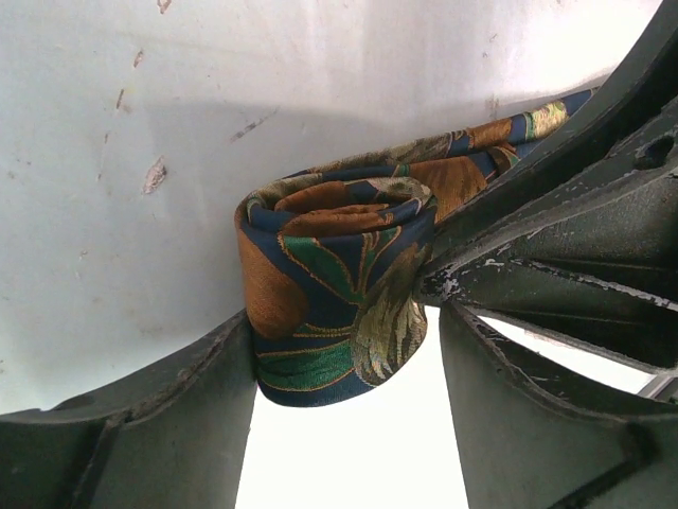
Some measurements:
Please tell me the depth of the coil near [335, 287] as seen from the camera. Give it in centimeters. 11.5 centimeters.
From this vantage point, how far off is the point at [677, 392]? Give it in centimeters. 46.5 centimeters.
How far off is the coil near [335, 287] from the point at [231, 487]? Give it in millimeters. 58 millimeters.
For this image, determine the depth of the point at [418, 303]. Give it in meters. 0.148 meters.
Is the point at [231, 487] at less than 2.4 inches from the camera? Nope.
